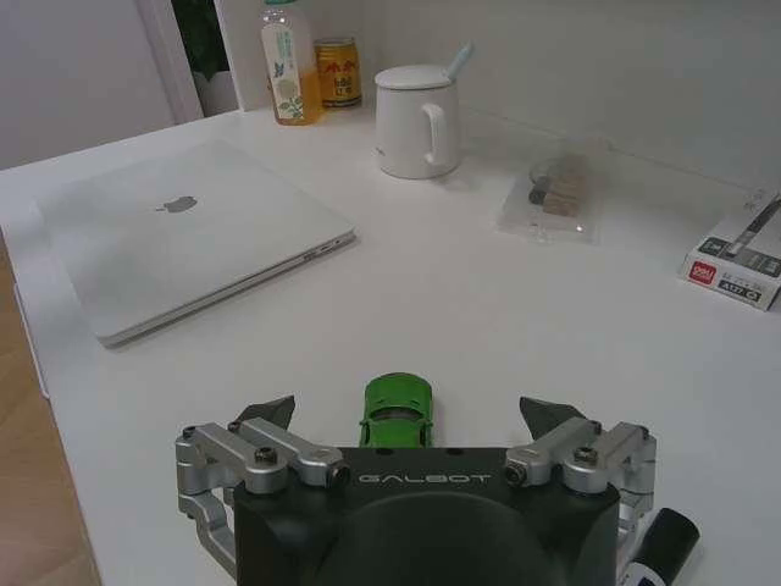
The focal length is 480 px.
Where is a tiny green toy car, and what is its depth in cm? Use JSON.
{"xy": [398, 409], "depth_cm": 23.3}
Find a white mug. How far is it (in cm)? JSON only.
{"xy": [413, 119], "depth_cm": 44.0}
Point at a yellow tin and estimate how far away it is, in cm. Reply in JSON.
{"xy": [336, 72], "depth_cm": 63.3}
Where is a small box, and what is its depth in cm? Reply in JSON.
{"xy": [735, 254], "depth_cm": 31.0}
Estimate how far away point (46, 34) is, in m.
1.70
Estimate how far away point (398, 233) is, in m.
0.40
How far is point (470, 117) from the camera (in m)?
0.60
